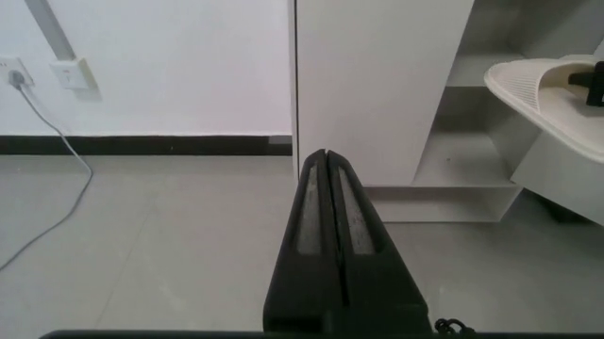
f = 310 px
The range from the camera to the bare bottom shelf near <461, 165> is 0.63 meters.
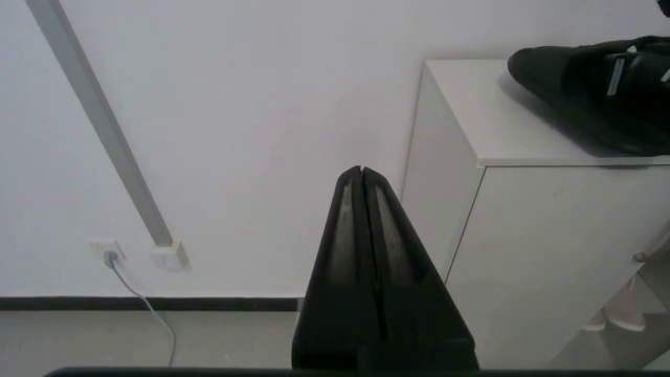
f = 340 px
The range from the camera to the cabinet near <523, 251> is 0.38 meters.
